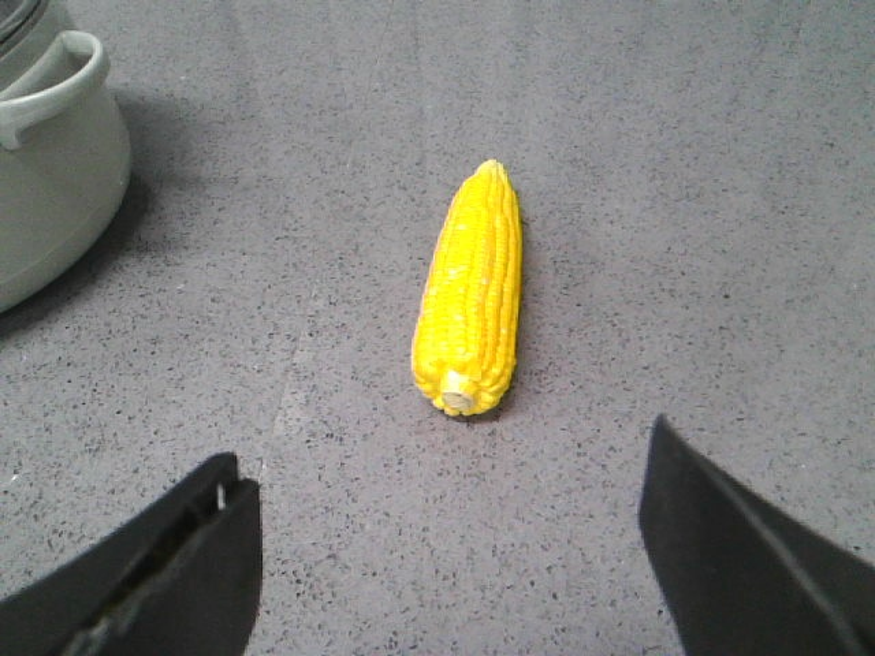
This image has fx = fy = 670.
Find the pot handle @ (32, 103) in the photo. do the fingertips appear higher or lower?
lower
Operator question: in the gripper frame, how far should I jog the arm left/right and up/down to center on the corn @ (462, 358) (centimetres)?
right by 0.9 cm; down by 5.6 cm
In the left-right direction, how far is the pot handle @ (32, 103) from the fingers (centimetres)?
left by 18.9 cm
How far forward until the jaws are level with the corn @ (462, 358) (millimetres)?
180 mm
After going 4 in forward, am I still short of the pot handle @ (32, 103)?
yes
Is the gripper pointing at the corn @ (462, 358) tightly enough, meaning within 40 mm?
no
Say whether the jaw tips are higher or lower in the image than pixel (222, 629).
higher
